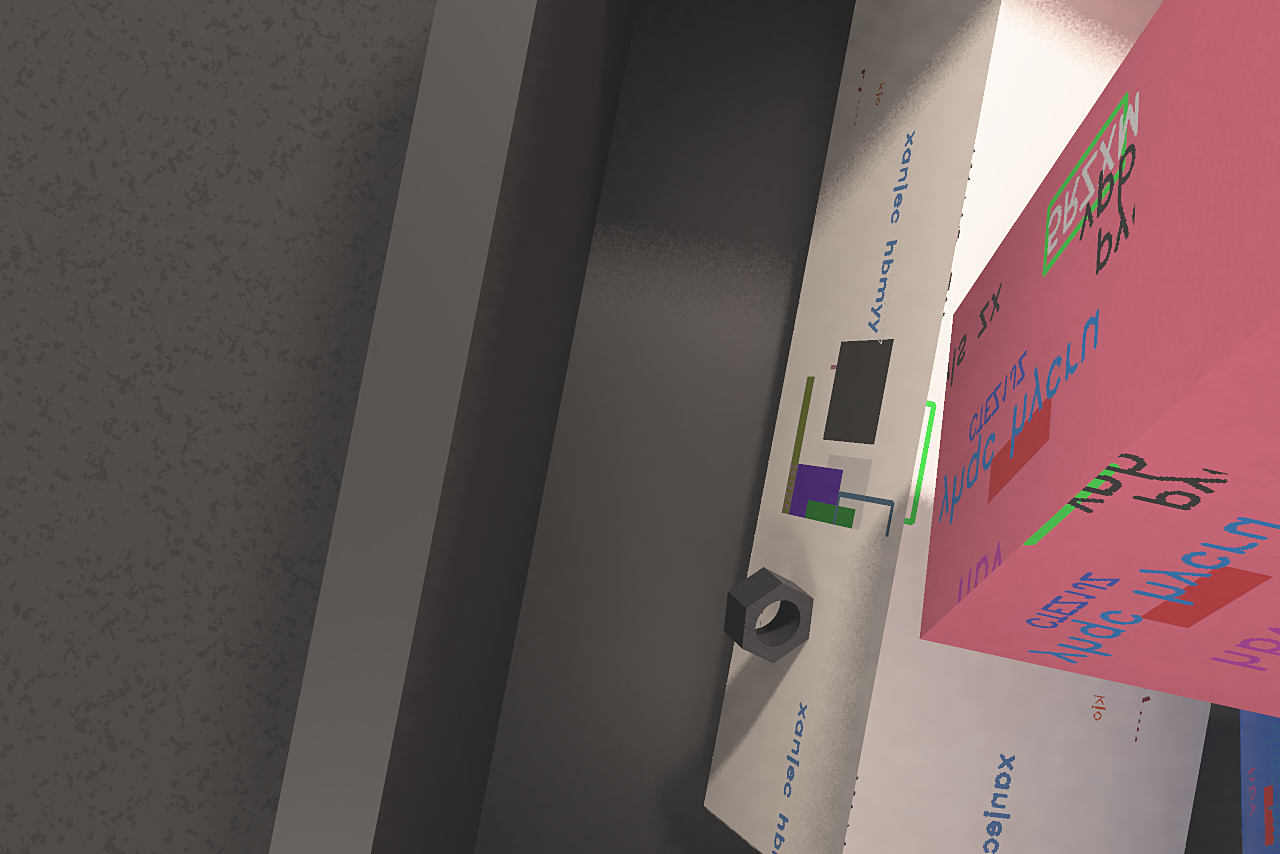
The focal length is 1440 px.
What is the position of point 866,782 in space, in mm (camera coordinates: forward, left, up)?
(274, -43, -68)

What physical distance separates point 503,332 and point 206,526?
17.0 cm

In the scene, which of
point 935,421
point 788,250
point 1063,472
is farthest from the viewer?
point 788,250

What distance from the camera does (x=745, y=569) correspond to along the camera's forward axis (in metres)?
0.366

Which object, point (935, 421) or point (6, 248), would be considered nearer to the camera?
point (935, 421)

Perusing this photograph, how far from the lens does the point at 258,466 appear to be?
0.372m

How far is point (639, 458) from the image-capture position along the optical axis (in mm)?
367

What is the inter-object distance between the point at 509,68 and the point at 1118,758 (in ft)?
0.614

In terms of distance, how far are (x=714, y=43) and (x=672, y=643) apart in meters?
0.154

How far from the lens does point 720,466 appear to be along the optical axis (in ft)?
1.203

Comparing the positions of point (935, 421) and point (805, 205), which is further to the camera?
point (805, 205)

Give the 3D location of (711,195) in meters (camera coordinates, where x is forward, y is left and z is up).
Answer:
(0.369, -0.018, 0.059)

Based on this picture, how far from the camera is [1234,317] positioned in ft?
0.433

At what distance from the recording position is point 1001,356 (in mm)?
206

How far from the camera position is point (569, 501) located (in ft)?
1.204

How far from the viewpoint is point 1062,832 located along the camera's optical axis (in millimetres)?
288

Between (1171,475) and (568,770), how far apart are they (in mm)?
238

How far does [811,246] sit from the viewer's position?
0.341 metres

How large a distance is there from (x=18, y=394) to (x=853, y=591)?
0.226 metres

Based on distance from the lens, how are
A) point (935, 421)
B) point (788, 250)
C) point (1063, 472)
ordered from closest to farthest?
1. point (1063, 472)
2. point (935, 421)
3. point (788, 250)

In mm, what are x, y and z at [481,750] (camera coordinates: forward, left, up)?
(333, 37, -75)

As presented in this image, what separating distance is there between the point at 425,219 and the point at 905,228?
128mm
